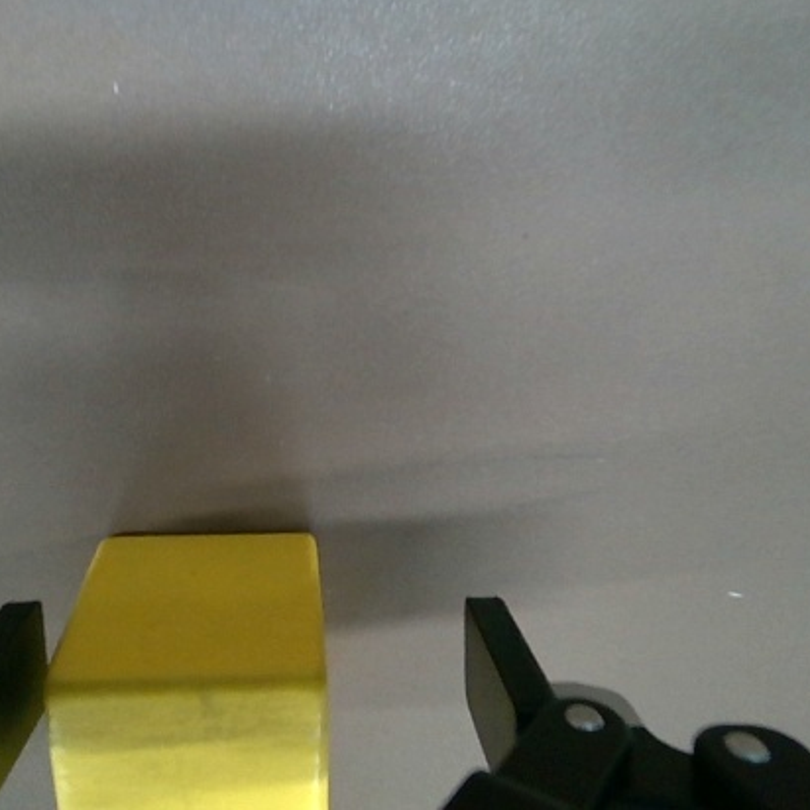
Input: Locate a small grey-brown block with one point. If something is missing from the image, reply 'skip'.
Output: skip
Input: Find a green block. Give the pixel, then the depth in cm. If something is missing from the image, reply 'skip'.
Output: skip
